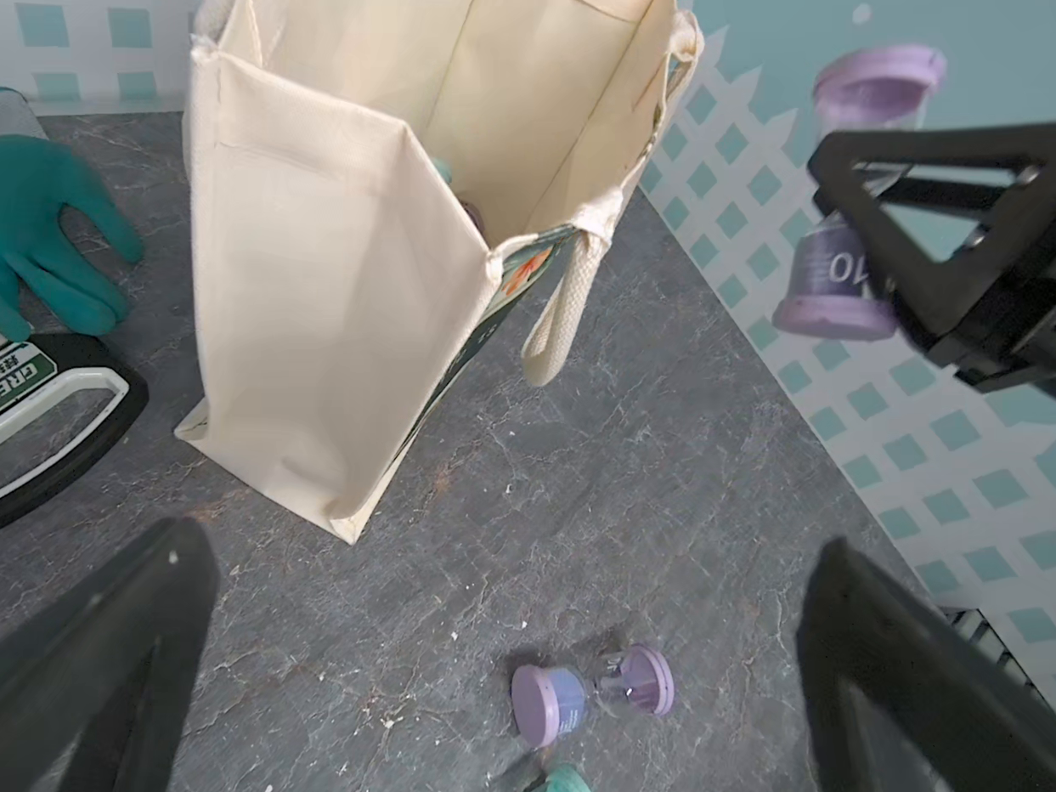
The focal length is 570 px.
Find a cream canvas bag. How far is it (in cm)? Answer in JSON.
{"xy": [499, 49], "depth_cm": 36.4}
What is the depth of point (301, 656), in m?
0.350
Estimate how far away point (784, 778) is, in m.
0.431
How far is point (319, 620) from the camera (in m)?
0.362
